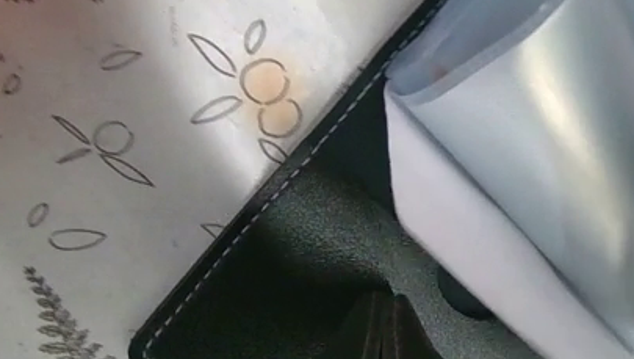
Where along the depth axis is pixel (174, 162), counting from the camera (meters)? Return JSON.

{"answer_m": 0.139}

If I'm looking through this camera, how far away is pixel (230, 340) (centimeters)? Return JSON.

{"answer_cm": 14.4}

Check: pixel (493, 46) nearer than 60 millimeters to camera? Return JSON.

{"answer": false}

